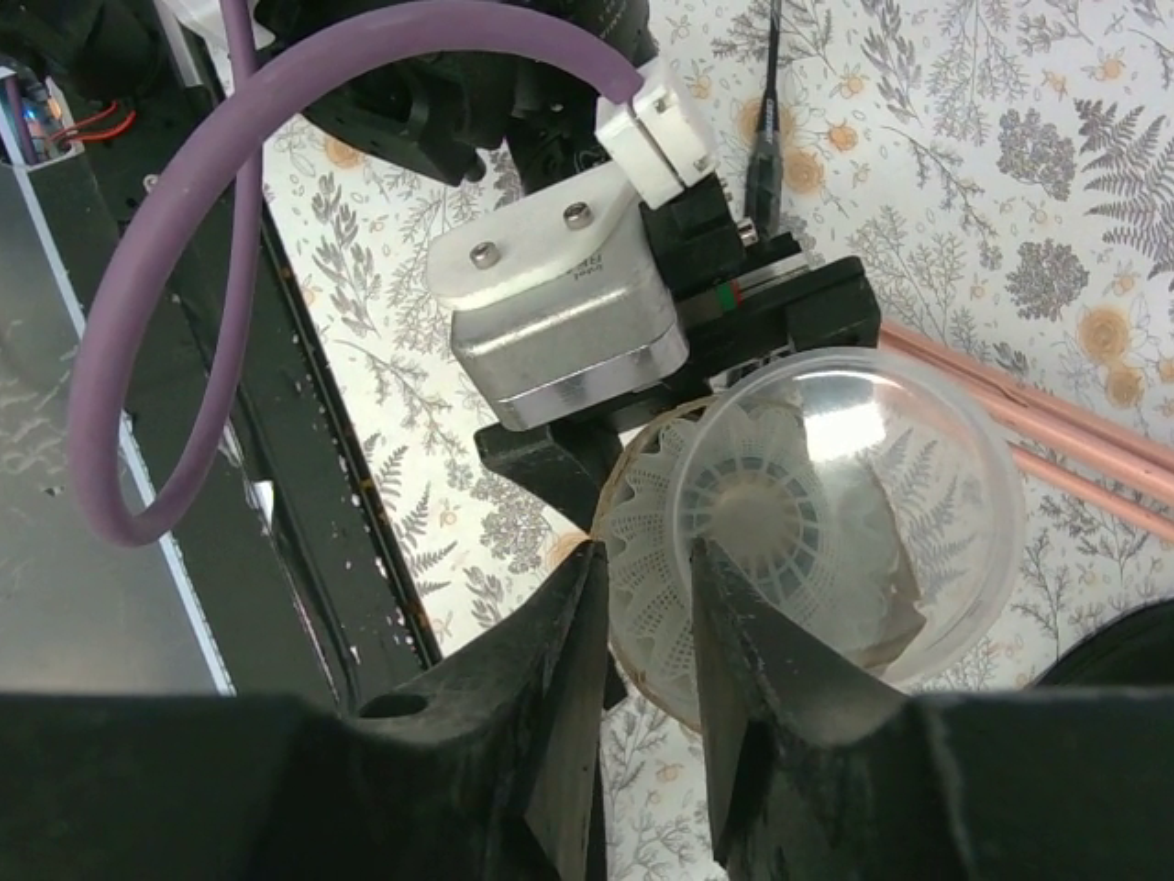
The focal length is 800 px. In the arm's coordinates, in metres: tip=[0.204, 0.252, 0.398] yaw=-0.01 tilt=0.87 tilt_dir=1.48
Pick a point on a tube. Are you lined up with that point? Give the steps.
Tube: at (307, 72)
Spot straight below the gripper: (645, 540)
Error right in the image ≈ -0.051 m
Error up in the image ≈ 0.071 m
Image right, in the arm's axes = (cos(yaw), sin(yaw)) = (cos(-0.01), sin(-0.01)) = (1.000, -0.010)
Image up, in the arm's axes = (-sin(yaw), cos(yaw)) = (0.010, 1.000)
Move = error right × image right + error up × image up = -0.051 × (1.000, -0.010) + 0.071 × (0.010, 1.000) = (-0.050, 0.072) m
New position = tip + move = (0.204, 0.252) + (-0.050, 0.072) = (0.154, 0.324) m
Length of the move = √((-0.050)² + 0.072²) = 0.088 m
Lined up (within 0.02 m)? 0.088 ≥ 0.02, so no
